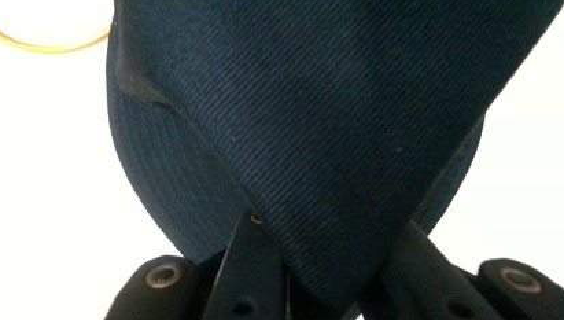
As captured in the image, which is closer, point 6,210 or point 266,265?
point 266,265

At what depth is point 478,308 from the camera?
0.052 metres

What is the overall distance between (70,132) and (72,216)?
65mm

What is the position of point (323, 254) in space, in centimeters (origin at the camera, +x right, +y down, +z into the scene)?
(0.9, 2.1, 6.7)

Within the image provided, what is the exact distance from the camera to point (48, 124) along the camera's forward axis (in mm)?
224

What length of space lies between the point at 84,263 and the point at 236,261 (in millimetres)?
224

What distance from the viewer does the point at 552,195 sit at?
21.6 cm

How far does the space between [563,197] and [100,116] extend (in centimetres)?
34.5

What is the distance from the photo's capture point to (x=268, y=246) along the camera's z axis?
7.2 centimetres

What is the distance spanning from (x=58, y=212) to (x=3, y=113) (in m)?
0.087

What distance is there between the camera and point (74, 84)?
0.222m

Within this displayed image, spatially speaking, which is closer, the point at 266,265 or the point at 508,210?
the point at 266,265

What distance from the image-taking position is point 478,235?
8.63 inches

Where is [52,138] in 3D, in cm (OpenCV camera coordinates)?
(-17.6, -1.7, 22.5)

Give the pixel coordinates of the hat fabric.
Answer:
(317, 96)

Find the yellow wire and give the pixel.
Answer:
[50, 47]

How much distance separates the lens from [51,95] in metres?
0.223

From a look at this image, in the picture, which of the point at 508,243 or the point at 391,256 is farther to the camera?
the point at 508,243

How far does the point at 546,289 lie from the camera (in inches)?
2.29
